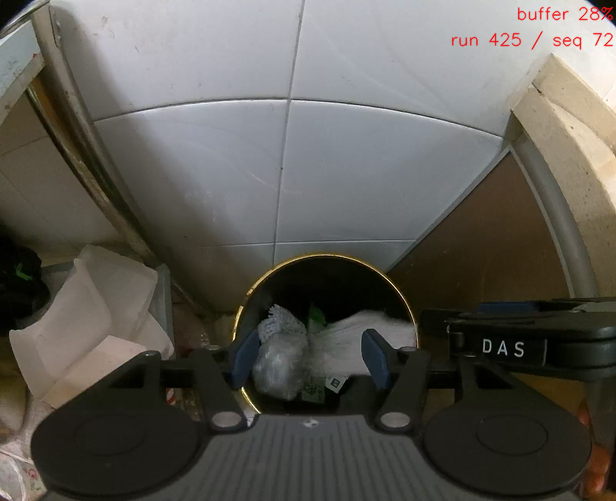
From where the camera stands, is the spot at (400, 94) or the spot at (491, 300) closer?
spot at (400, 94)
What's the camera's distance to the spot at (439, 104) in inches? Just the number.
7.5
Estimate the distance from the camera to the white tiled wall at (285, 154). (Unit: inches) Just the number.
9.5
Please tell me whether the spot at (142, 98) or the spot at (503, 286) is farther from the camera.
spot at (503, 286)
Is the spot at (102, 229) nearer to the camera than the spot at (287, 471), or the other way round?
spot at (287, 471)
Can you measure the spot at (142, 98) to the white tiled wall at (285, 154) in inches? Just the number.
5.3
